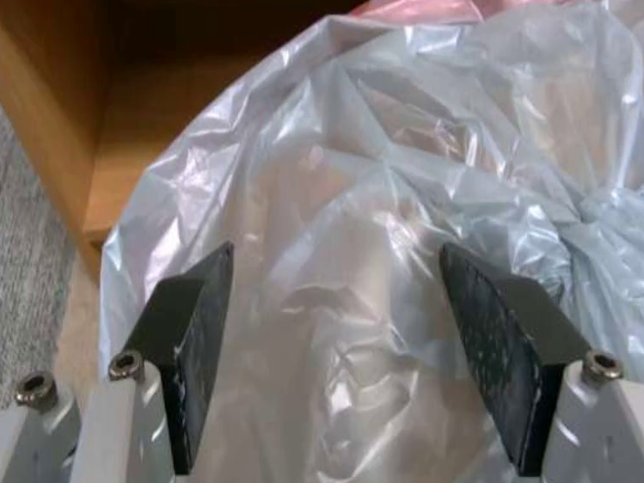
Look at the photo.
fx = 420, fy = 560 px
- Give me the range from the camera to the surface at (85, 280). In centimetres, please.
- 43.6 cm
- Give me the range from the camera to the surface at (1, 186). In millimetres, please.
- 490 mm
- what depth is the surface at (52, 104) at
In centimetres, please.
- 34.0 cm
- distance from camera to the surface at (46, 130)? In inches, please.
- 13.0 in
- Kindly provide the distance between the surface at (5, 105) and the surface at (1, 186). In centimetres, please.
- 26.0 cm
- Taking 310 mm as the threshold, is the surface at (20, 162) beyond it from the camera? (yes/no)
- Yes
